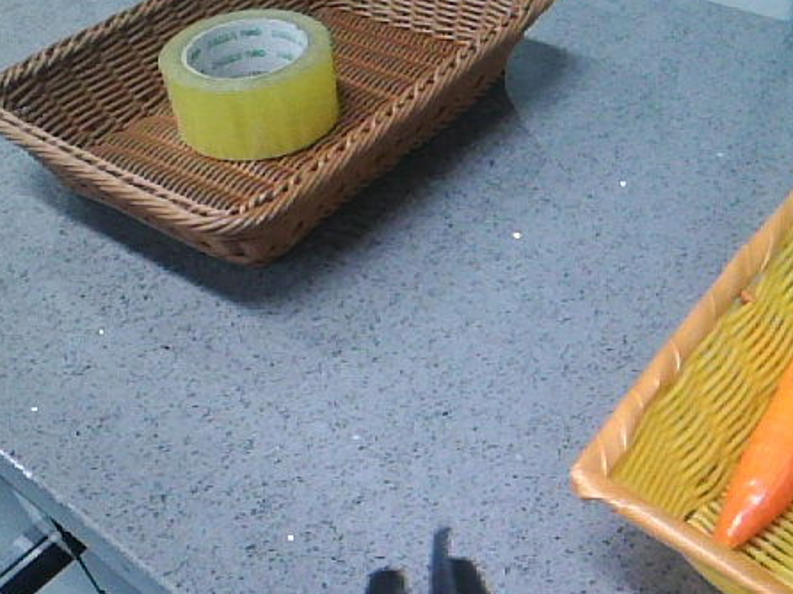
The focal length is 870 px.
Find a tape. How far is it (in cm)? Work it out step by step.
Position in the image: (281, 104)
Edge pixels: (170, 96), (334, 73)
Size in pixels = sqrt((334 - 170)**2 + (96 - 73)**2) = 166 px
Physical size ~ 10.3 cm
Distance from the camera = focal length * physical size / size in pixels = 870 * 10.3 / 166 = 54.0 cm
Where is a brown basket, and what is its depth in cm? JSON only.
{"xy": [420, 50], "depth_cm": 66.2}
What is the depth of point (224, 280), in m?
0.514
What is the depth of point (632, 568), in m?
0.374
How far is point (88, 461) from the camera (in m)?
0.428
